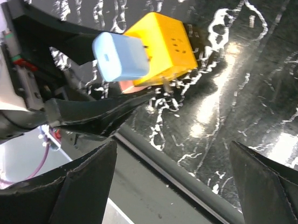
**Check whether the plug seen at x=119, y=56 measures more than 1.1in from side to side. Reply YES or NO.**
YES

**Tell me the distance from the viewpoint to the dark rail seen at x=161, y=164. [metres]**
0.323m

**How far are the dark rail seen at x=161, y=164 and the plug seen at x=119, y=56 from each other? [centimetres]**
18.8cm

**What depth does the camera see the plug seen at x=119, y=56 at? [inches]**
7.4in

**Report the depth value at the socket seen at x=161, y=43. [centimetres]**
20.6cm

